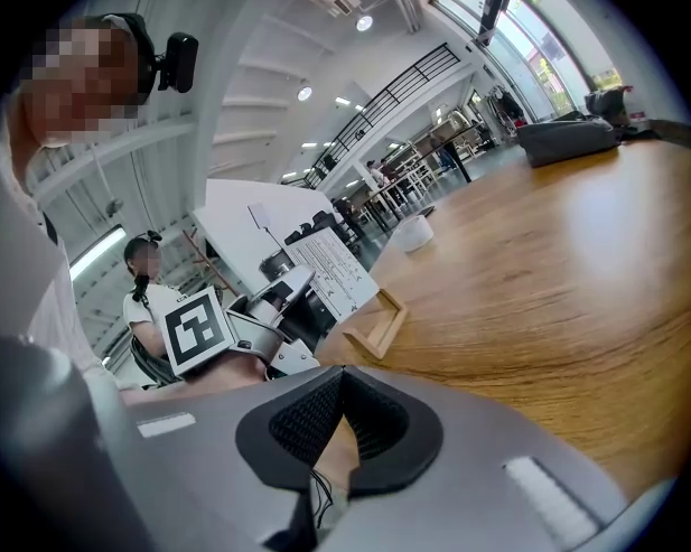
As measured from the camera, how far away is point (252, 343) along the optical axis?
12.5cm

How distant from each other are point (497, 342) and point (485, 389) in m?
0.051

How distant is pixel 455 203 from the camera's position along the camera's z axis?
54.5 centimetres

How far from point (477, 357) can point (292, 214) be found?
4166 mm

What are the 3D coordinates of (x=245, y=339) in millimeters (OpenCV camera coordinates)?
(-83, 53, 124)

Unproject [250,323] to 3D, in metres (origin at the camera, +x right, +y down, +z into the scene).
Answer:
(-0.083, 0.041, 0.133)

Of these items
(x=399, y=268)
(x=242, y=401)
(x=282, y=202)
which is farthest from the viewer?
(x=282, y=202)

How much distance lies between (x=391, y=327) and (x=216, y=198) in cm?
364.2

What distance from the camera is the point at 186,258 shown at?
9.647 feet

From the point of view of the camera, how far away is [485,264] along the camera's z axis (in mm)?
224

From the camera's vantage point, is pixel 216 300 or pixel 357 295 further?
pixel 357 295

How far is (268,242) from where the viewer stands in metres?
2.992

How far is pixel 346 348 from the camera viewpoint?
11.78 inches

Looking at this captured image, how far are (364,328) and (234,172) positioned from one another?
741.7cm

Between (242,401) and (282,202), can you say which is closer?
(242,401)

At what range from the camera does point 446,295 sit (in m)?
0.238

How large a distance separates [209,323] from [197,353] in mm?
27

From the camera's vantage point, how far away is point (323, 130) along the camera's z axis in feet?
15.946

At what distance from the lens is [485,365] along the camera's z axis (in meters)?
0.122

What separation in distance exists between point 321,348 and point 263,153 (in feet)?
25.834

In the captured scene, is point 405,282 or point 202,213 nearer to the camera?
point 405,282

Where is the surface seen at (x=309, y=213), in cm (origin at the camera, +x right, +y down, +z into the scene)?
(-92.0, -162.0, 418.2)

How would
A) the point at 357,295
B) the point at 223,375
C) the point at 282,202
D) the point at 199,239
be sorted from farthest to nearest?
the point at 282,202 → the point at 199,239 → the point at 357,295 → the point at 223,375
